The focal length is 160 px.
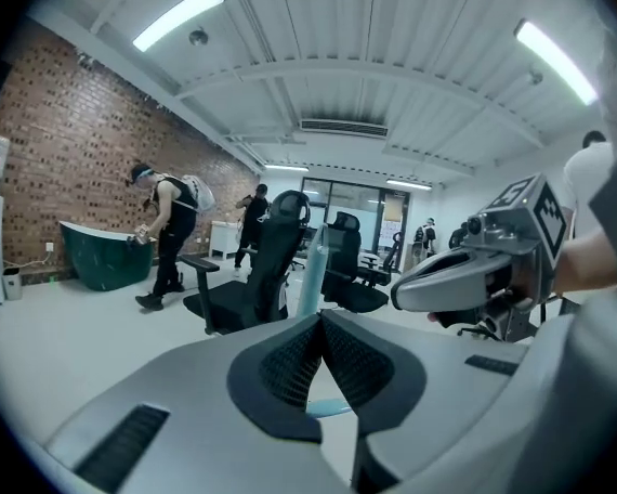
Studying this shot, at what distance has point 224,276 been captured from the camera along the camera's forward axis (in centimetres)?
244.6

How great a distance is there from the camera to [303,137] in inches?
97.87

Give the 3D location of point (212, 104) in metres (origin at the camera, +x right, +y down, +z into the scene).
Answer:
(-1.699, -2.394, 2.003)

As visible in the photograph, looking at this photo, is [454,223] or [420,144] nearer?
[420,144]

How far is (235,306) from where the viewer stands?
896 millimetres

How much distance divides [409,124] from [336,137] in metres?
1.252

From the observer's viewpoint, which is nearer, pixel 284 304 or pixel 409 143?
pixel 284 304

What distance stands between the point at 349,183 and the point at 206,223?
3.815 m

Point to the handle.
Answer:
(311,278)

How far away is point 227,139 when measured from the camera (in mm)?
2964

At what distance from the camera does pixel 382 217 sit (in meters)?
4.402

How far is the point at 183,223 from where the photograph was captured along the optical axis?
1.412m

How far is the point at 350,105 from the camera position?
1.878 metres

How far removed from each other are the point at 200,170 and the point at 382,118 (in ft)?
11.017

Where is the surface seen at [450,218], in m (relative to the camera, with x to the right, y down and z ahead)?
(3.635, -0.678, 3.291)

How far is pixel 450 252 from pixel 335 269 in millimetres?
1449

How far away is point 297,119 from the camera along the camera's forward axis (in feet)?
7.939

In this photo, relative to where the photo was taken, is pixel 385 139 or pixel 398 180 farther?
pixel 398 180
